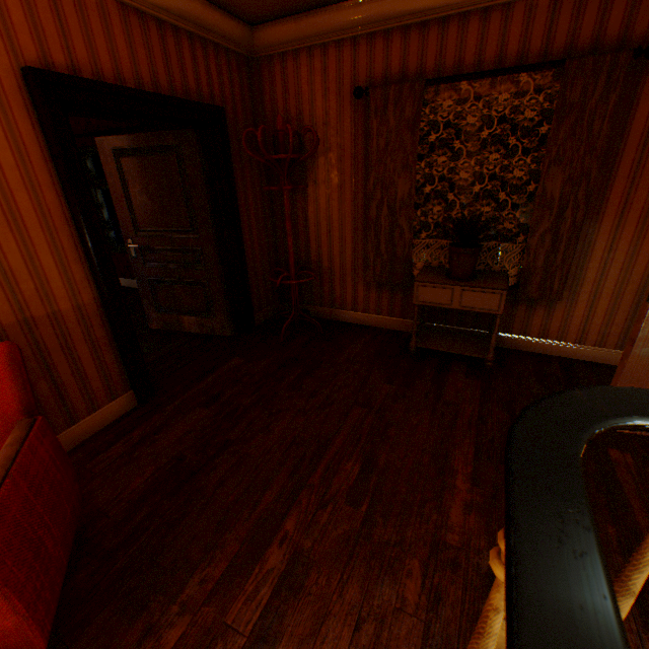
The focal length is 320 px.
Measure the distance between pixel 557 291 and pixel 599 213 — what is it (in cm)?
72

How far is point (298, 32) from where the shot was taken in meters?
3.20

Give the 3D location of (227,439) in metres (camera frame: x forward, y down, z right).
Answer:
(2.49, 0.88, -0.74)

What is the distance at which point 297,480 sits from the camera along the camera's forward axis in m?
2.13

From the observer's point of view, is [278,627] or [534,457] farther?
[278,627]

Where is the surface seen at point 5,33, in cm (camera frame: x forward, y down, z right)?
(181, -162, -178)

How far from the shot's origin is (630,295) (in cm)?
293

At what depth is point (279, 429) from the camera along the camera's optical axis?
8.41 ft

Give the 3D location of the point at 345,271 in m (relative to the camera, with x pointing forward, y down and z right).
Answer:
(4.07, -0.67, 0.26)

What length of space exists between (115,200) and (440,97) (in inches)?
142

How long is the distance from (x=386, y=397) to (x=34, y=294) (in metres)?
2.69

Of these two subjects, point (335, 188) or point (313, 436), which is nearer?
point (313, 436)

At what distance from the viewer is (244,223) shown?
383 cm

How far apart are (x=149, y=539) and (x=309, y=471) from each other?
38.6 inches

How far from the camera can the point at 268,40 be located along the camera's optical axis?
11.0 feet

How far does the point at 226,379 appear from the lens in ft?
10.6

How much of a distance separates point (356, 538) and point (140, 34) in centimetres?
378

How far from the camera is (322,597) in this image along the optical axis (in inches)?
60.6

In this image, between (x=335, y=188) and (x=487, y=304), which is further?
(x=335, y=188)

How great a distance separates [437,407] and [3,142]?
3415mm

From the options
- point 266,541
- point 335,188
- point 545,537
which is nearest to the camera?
point 545,537

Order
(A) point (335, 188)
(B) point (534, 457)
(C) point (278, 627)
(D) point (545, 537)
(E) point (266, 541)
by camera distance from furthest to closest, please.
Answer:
(A) point (335, 188), (E) point (266, 541), (C) point (278, 627), (B) point (534, 457), (D) point (545, 537)

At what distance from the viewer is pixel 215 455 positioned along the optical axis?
92.4 inches
